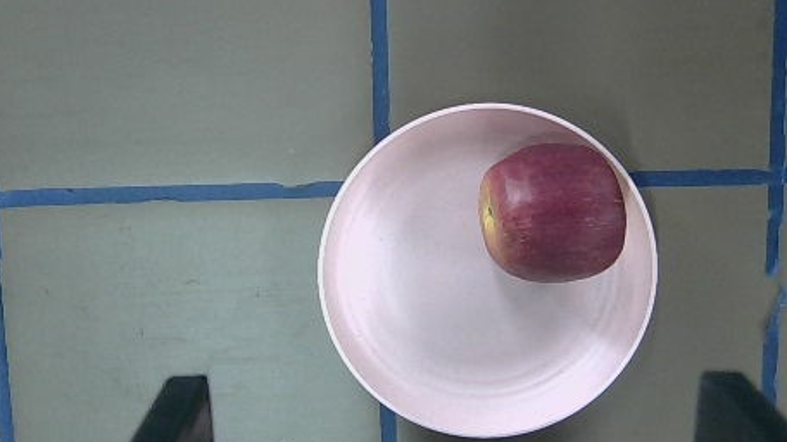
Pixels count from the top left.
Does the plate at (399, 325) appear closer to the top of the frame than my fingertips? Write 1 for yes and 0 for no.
1.

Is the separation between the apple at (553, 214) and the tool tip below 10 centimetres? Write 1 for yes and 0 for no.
0

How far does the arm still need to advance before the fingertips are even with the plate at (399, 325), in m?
0.319 metres ahead.

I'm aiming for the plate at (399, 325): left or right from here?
For the plate at (399, 325), it's left.

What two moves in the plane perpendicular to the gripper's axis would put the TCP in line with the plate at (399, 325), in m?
Go 0.015 metres to the left and 0.105 metres down.

